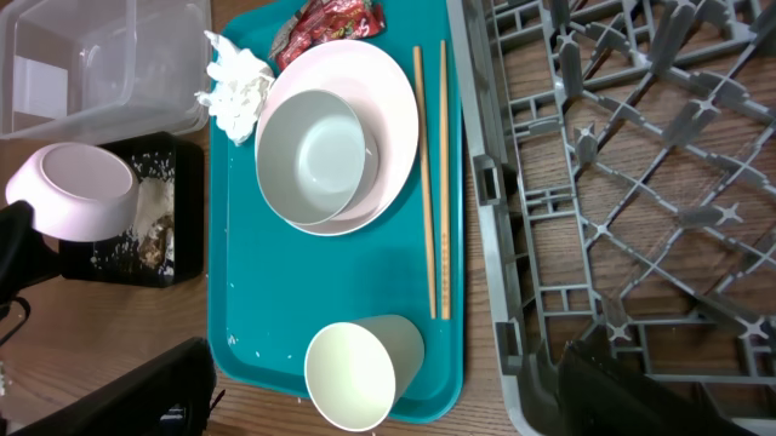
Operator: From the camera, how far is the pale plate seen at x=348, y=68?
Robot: 37 cm
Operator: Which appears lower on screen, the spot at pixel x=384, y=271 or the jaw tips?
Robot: the jaw tips
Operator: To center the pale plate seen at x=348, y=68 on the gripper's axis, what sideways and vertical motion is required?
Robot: left 4 cm; up 4 cm
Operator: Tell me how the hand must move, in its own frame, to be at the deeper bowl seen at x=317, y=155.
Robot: left 7 cm; down 4 cm; forward 31 cm
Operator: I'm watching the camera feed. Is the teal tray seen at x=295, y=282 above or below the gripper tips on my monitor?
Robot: above
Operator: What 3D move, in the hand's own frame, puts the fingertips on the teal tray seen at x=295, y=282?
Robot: left 10 cm; down 16 cm; forward 27 cm
